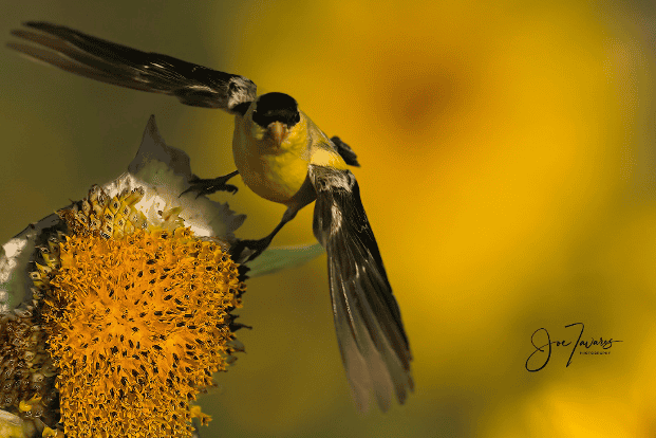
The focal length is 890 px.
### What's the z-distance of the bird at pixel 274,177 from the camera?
Roughly 302mm.

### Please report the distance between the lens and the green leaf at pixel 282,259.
339mm from the camera.

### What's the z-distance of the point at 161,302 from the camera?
About 295mm.

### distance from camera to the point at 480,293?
Roughly 422mm.

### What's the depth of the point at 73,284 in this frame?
Maybe 289mm.

